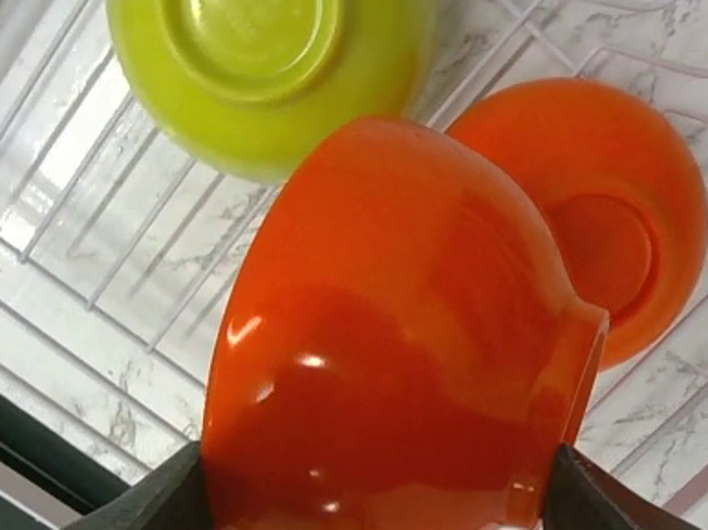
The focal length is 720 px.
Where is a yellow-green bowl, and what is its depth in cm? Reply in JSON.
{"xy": [266, 33], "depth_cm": 19.8}
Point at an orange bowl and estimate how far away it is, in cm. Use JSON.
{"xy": [407, 349], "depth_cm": 12.3}
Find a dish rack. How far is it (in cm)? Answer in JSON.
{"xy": [0, 201], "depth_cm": 29.8}
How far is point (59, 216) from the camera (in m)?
0.300
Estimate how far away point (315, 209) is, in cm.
12.7
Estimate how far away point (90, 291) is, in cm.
31.0
